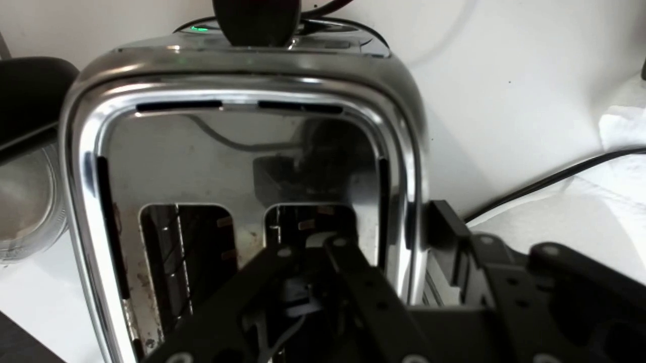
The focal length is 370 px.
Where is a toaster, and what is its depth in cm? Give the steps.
Pixel: (243, 149)
Edges: (70, 211), (428, 137)
Size in the image = sqrt((428 - 70)**2 + (211 - 137)**2) = 366 px
Physical size ~ 13.5 cm
Distance = focal length * physical size / size in the image = 370 * 13.5 / 366 = 13.6 cm
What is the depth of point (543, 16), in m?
0.295
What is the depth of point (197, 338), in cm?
8.4
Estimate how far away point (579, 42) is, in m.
0.302
